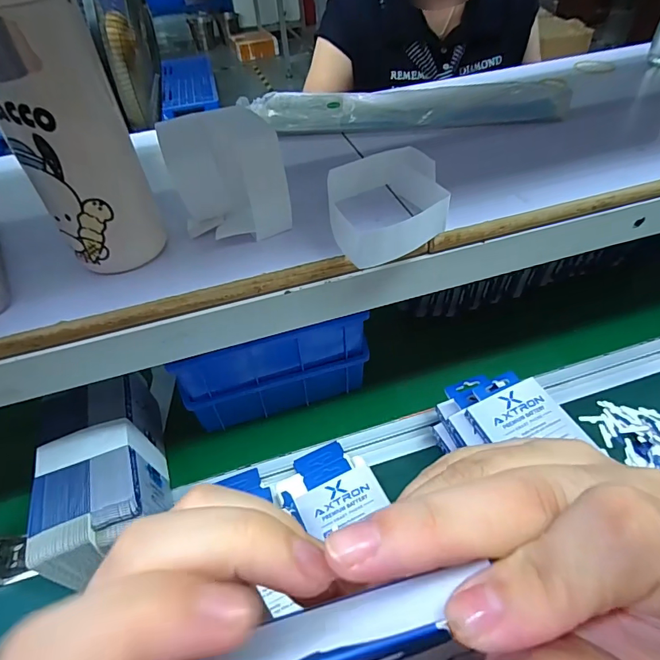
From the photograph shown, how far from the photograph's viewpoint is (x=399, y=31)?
2.623 feet

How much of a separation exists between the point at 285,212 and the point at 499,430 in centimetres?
25.9

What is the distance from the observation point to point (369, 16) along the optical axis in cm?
80.0

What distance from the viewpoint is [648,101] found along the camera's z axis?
1.785 feet

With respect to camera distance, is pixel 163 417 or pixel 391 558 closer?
pixel 391 558

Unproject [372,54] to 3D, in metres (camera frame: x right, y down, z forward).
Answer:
(0.078, -0.506, 0.803)

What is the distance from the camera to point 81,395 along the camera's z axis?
1.362 ft

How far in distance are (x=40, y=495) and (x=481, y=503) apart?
0.379m

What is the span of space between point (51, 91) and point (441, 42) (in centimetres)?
82.0

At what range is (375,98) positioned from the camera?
46.6cm

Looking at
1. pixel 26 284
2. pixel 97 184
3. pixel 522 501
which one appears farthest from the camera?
pixel 26 284

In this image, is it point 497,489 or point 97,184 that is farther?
point 97,184

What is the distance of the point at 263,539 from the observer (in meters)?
0.098

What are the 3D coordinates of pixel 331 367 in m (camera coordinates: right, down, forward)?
(0.002, 0.040, 0.462)

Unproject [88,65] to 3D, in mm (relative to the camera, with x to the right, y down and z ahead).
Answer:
(-132, -145, 240)

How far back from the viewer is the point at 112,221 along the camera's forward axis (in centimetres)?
28.0

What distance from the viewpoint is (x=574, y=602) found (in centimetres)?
8.5

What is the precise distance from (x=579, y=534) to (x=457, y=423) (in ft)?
1.076

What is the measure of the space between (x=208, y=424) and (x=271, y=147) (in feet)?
0.984

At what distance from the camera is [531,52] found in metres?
0.886

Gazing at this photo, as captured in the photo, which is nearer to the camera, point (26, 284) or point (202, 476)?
point (26, 284)

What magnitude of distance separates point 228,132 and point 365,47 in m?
0.677

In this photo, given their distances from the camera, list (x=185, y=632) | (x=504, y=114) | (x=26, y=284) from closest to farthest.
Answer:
1. (x=185, y=632)
2. (x=26, y=284)
3. (x=504, y=114)
